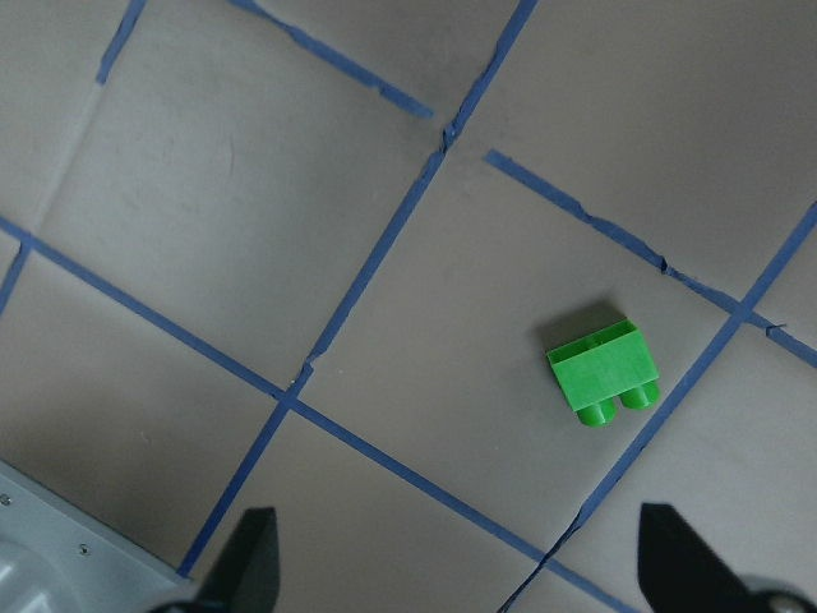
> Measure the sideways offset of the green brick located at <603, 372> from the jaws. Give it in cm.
right by 11.6
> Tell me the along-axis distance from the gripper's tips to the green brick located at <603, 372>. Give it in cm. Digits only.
23.8
